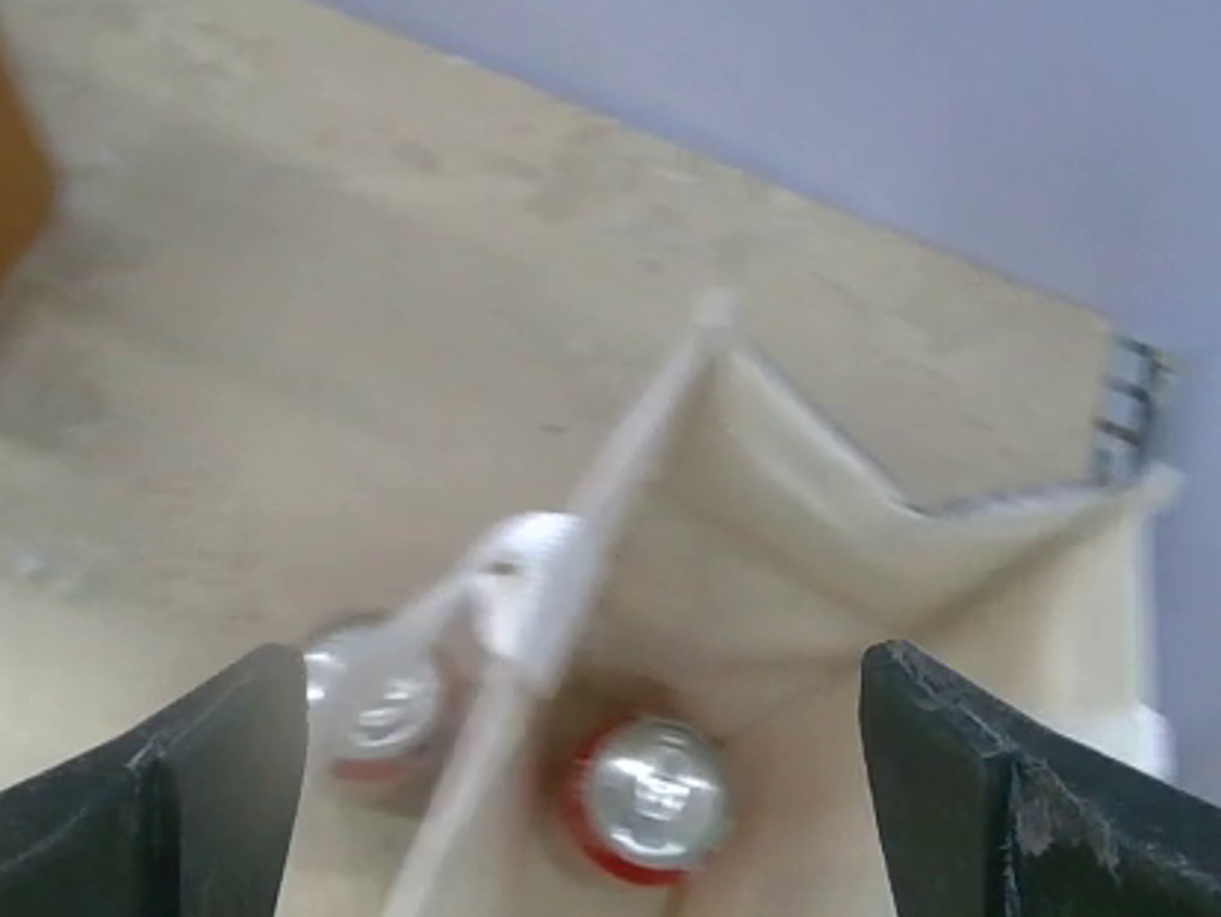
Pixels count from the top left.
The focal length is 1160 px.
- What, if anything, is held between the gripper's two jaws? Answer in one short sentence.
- The gripper isn't gripping anything between its jaws.
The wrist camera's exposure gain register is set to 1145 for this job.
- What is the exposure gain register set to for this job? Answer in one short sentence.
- The exposure gain register is set to 1145.
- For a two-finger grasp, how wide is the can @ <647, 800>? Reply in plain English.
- The span of the can @ <647, 800> from edge to edge is 6.2 centimetres.
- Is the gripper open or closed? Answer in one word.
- Open
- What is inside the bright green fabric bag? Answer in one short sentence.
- The bag is cream rather than bright green, and it has a red and silver can inside.
